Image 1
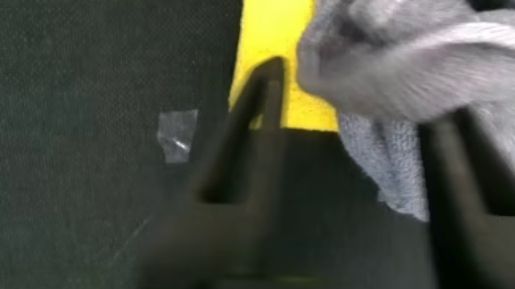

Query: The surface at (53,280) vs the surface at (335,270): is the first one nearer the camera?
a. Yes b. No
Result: a
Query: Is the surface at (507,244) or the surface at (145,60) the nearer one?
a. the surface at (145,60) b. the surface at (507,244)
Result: b
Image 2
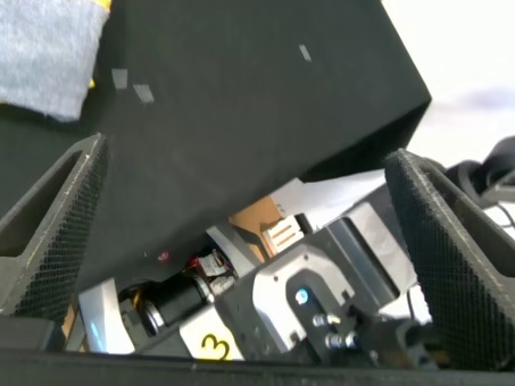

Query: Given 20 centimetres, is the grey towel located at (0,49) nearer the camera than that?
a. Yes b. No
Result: b
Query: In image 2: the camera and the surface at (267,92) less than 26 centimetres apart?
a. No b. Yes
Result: a
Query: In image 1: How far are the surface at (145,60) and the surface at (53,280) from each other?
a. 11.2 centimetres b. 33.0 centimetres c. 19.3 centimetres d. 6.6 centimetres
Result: a
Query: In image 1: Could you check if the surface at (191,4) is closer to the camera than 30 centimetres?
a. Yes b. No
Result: a
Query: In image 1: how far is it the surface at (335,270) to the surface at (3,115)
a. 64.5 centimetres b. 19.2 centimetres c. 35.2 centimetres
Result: b
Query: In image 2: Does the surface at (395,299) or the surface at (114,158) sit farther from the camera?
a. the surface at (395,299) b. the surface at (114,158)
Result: a
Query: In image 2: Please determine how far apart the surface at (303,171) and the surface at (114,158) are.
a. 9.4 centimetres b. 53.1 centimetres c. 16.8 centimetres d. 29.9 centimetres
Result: d
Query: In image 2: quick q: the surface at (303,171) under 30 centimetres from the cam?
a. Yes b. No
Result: b
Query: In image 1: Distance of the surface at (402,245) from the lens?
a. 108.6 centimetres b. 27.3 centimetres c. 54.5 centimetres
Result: b
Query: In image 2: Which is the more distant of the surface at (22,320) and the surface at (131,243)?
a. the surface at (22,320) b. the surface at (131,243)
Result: b
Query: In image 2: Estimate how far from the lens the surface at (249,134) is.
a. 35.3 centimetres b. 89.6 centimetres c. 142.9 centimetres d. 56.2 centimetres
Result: d
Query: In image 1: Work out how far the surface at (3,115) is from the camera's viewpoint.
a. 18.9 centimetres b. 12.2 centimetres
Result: a
